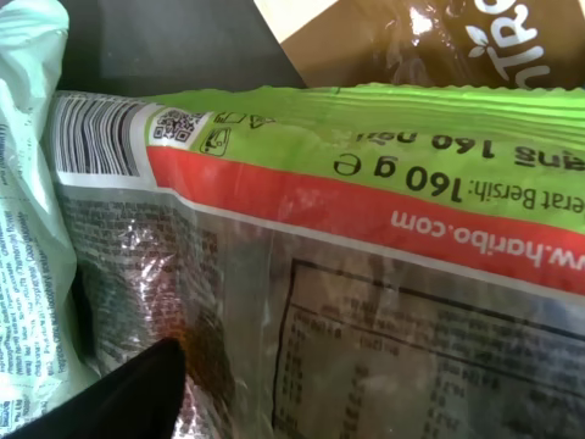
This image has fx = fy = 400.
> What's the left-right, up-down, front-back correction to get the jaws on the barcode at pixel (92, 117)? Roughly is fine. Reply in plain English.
Travel 53 mm to the left, 54 mm up and 18 mm forward.
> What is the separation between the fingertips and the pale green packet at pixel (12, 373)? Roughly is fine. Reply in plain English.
Approximately 78 mm.
